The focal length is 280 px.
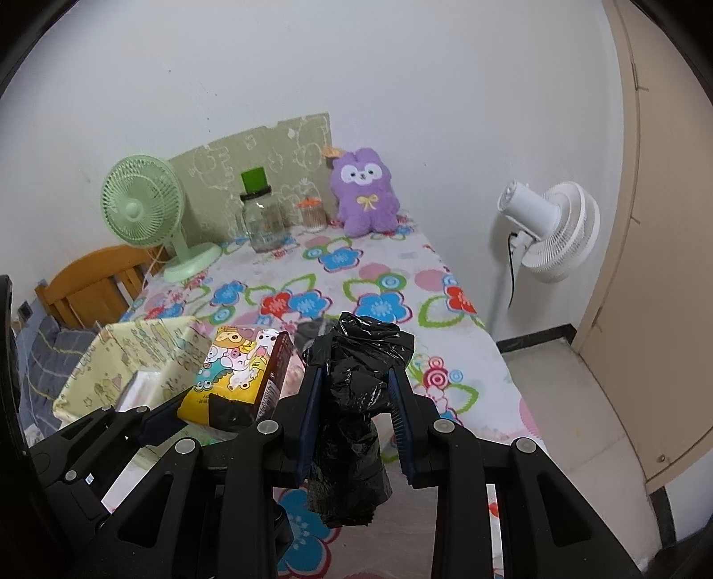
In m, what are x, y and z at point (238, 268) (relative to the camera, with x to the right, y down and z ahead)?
(-0.249, -0.078, 0.552)

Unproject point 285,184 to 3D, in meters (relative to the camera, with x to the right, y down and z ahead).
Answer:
(-0.175, -0.309, 0.640)

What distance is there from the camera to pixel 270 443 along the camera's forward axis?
0.07m

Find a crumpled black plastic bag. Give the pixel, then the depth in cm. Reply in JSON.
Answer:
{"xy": [357, 401], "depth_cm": 9.8}

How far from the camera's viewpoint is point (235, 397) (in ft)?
0.41

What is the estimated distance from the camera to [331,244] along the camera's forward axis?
0.57m

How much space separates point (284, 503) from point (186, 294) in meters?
0.47

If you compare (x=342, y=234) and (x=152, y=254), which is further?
(x=152, y=254)

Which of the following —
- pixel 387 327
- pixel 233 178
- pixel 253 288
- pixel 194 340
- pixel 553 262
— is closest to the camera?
pixel 387 327

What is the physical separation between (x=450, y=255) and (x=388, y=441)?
2.258 ft

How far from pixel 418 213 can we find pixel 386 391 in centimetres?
69.5

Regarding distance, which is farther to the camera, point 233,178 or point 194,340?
point 233,178

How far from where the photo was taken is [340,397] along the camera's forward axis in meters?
0.10

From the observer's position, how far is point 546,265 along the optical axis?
0.54 m

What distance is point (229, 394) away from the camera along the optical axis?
4.98 inches

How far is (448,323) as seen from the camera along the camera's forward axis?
339 mm

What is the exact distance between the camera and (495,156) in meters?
0.61

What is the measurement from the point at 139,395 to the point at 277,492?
0.25 metres
